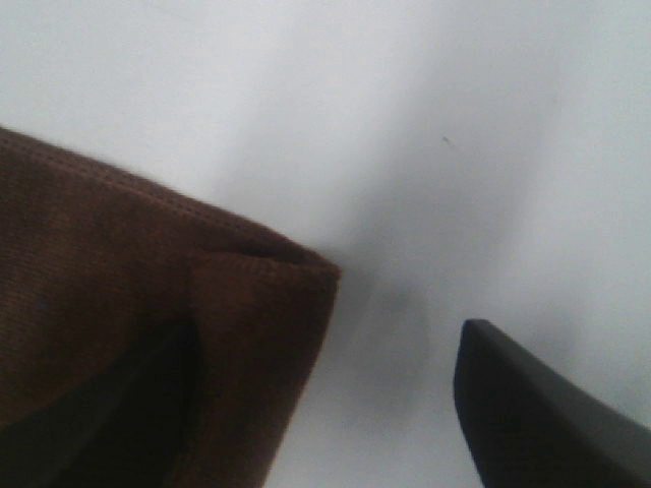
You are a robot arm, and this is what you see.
Camera distance of the spot at (549, 386)?
Around 0.088 m.

Identify whichever of the spot at (97, 312) and the spot at (455, 283) lies farther from the camera.
The spot at (455, 283).

how far away is the spot at (22, 19) from the spot at (455, 283)
Around 0.131 m.

how far apart the spot at (97, 312) and the spot at (549, 386)
Around 0.097 m.

I need to know: is the spot at (548, 469) over 0.1 m from the camera? True or false?
False.

Tell me which of the spot at (75, 399) and the spot at (573, 198) is more distant from the lens.
The spot at (573, 198).

Let me know the depth of the spot at (22, 19).
Around 0.126 m.

Please compute the straight-line distance between the spot at (573, 198) and the spot at (548, 469).
Around 0.097 m.

